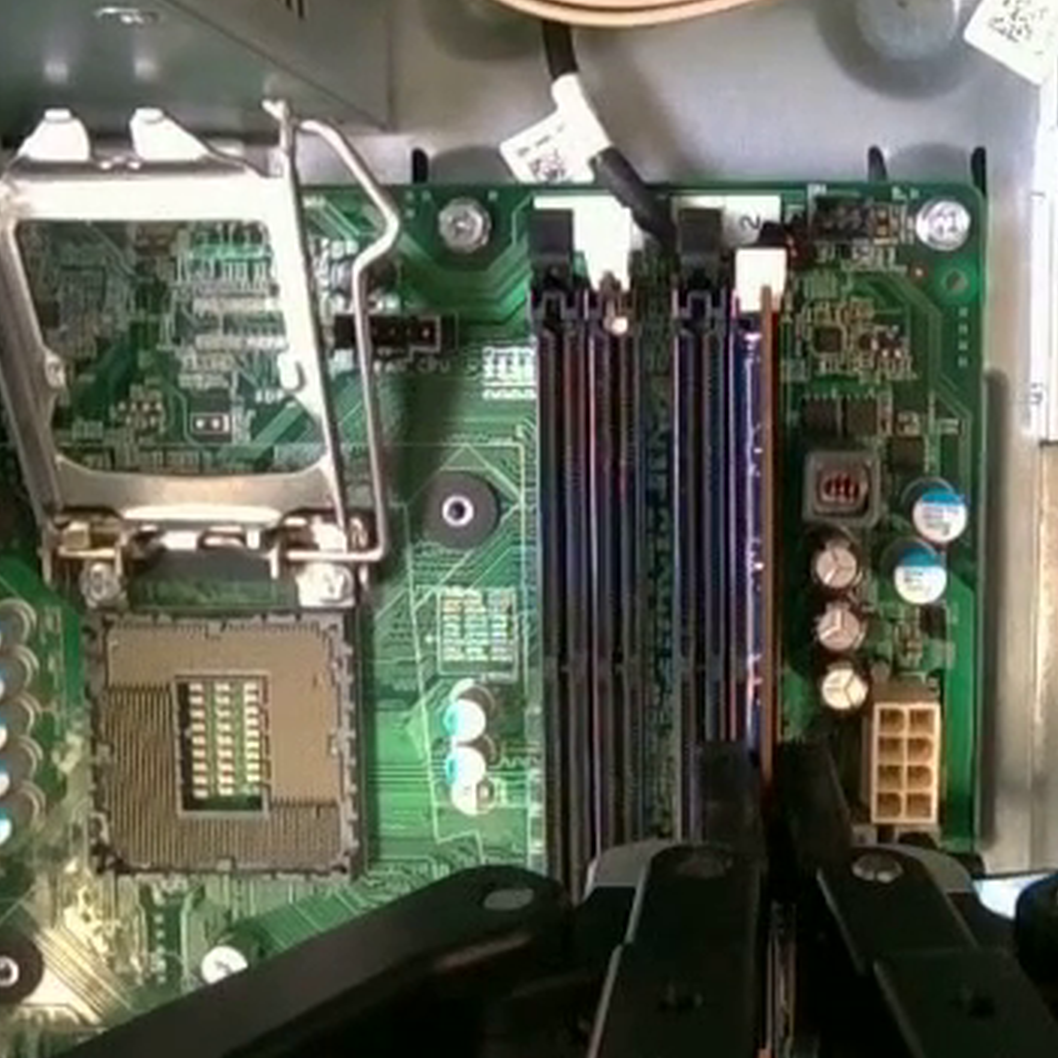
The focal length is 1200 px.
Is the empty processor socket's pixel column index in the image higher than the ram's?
no
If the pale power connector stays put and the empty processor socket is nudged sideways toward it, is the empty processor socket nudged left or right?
right
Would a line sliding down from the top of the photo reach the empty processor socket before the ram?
no
